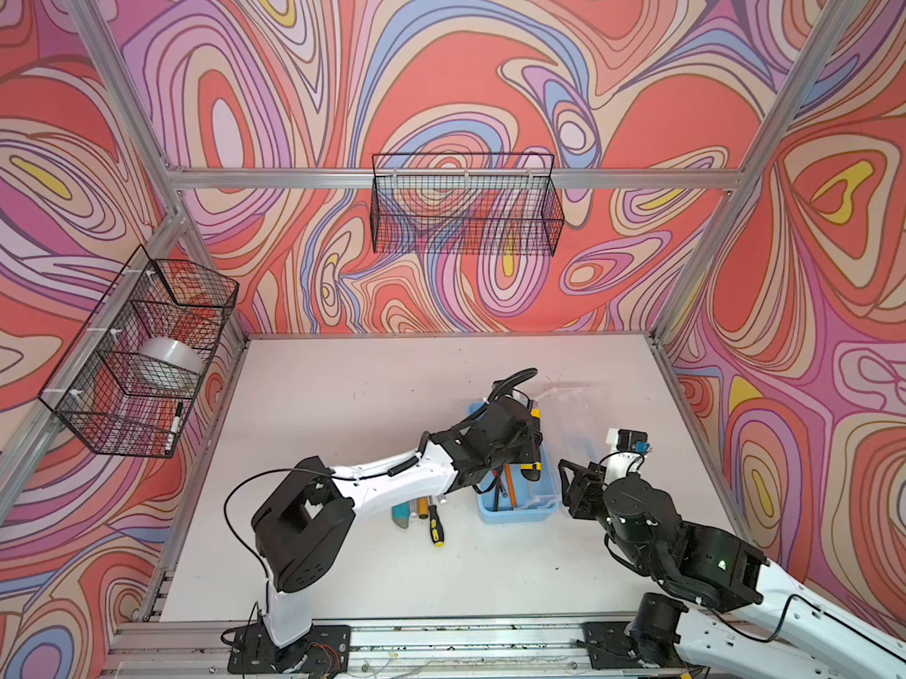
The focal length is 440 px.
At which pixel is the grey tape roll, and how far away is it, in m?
(171, 366), 0.712 m
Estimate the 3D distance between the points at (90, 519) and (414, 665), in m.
0.591
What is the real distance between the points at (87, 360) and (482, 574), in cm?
75.9
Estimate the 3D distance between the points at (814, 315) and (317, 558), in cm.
89.9
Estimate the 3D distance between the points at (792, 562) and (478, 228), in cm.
92.5
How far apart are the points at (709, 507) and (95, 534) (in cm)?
116.7
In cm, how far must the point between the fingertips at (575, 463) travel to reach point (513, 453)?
10.2
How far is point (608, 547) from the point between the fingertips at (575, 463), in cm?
14.6
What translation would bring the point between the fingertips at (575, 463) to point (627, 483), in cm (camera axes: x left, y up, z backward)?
-0.1, 1.3, 18.8
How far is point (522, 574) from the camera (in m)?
0.828
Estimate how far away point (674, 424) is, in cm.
105.6
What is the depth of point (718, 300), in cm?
105.3
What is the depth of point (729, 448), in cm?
99.1
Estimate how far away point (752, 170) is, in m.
0.901
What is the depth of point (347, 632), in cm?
75.9
